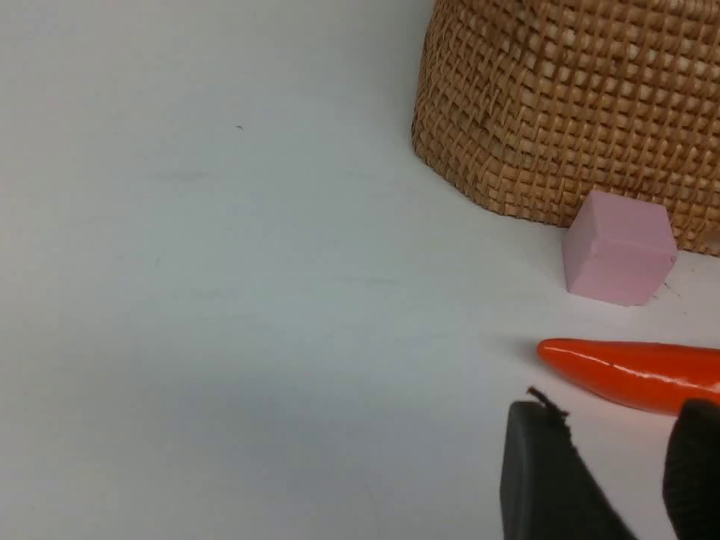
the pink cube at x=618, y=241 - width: 5.0 cm
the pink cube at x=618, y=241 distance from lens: 28.5 cm
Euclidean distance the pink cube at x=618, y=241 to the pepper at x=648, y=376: 6.1 cm
